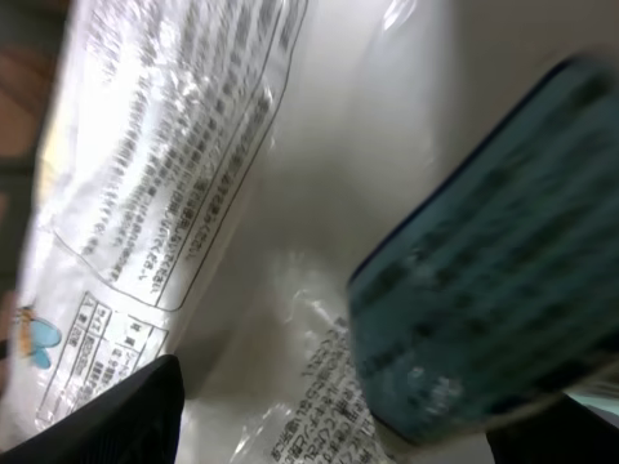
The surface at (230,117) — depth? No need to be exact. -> 73 millimetres
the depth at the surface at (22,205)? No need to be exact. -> 104 millimetres
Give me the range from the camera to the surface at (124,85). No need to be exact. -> 77 millimetres
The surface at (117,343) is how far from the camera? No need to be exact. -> 94 millimetres
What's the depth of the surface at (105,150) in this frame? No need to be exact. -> 82 millimetres
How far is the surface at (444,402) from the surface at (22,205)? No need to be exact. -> 105 millimetres
